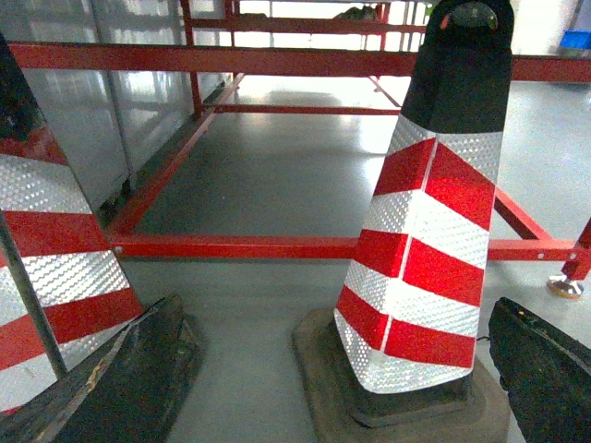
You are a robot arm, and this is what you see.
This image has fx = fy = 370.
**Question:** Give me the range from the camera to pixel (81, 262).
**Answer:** Close to 0.529m.

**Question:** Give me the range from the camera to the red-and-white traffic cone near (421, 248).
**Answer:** Close to 0.501m.

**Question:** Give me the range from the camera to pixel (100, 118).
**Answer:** Close to 1.076m.

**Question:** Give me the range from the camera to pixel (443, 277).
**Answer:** Close to 0.528m.

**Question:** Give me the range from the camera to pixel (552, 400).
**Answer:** Close to 0.077m.

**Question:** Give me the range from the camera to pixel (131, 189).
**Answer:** Close to 1.325m.

